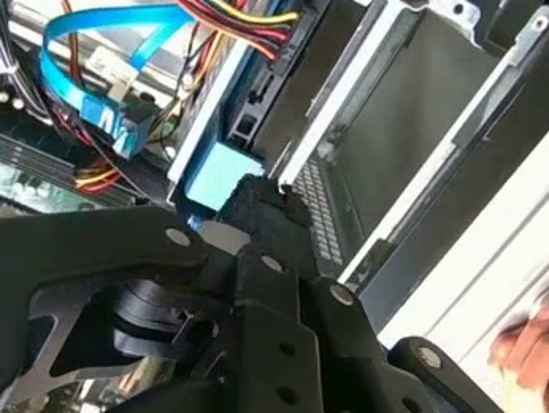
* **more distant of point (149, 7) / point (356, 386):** point (149, 7)
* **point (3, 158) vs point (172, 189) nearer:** point (172, 189)
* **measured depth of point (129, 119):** 19 centimetres
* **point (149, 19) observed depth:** 26 centimetres
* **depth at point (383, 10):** 22 centimetres
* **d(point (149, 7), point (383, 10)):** 10 centimetres
